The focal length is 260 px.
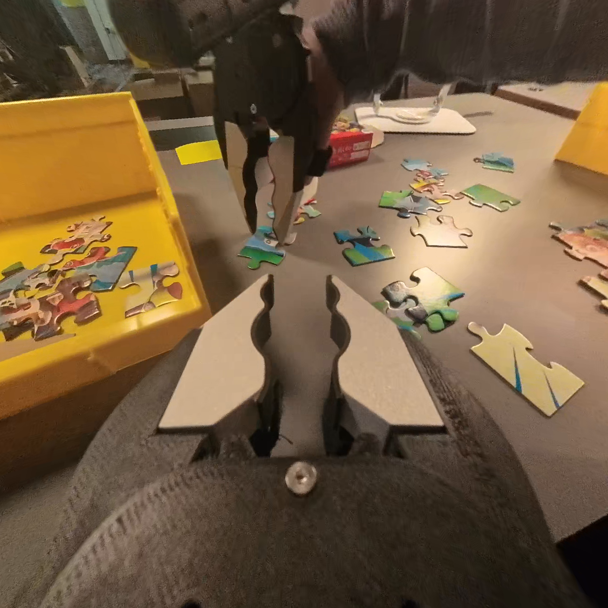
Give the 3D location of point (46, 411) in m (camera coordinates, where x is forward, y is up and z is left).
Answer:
(0.163, -0.069, 0.164)

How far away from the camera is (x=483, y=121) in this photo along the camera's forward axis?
0.539 metres

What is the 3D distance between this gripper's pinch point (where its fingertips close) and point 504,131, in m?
0.621

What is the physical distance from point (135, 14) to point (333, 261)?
0.197m

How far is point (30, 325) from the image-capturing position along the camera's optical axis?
0.199m

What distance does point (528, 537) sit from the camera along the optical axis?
46mm

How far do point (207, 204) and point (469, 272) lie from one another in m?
0.309

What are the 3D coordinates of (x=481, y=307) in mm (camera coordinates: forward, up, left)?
(218, -3, -151)

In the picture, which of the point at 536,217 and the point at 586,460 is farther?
the point at 536,217

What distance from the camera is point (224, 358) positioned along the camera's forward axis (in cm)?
8.2

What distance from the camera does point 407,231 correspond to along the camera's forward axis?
0.290m

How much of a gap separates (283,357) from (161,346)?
80mm

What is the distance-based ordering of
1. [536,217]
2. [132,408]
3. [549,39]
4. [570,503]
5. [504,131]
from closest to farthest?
1. [132,408]
2. [570,503]
3. [549,39]
4. [536,217]
5. [504,131]

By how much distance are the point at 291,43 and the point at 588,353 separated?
29.8cm

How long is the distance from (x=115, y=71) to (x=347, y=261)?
5.990m

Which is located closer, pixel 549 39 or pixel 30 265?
pixel 549 39

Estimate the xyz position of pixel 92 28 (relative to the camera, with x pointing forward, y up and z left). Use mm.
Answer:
(3893, 4202, 3226)

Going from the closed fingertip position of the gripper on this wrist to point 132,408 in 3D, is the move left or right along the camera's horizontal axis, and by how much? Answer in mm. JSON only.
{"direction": "left", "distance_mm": 45}

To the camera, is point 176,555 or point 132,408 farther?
point 132,408

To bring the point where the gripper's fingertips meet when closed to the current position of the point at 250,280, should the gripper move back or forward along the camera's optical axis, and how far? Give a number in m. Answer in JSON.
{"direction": "forward", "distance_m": 0.087}

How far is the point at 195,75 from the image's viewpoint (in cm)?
233.2

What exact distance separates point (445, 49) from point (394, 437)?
257 millimetres

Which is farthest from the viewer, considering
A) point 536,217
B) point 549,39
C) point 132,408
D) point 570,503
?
point 536,217

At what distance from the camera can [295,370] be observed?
0.594 feet

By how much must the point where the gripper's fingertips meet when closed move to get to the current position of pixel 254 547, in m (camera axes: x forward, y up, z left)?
(-0.111, -0.055, 0.008)

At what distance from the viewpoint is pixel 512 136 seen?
480 mm

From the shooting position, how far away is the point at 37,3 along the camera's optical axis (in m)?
2.224
